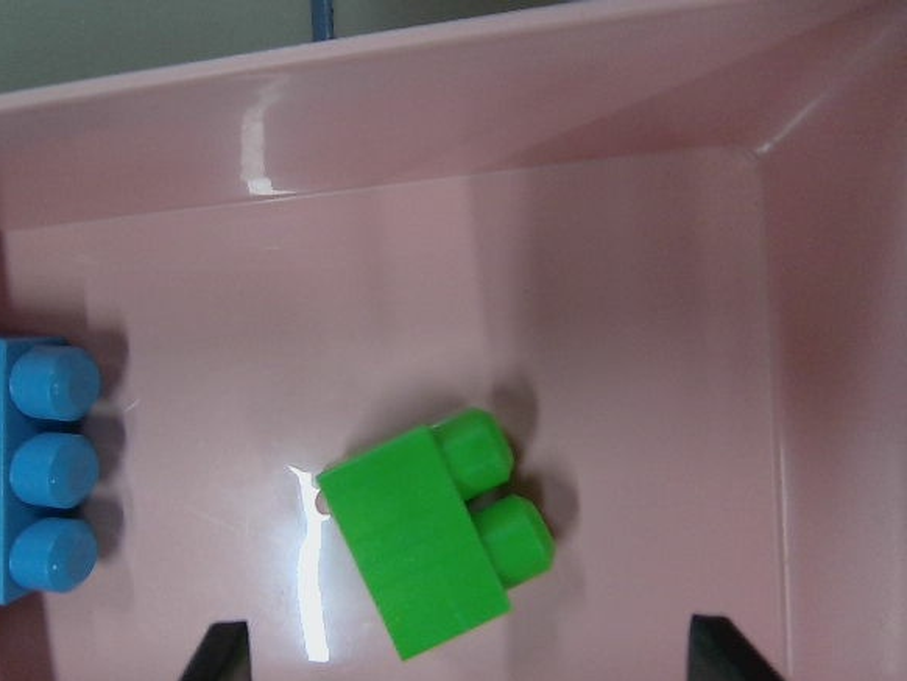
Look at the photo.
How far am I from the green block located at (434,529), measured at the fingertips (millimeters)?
67 mm

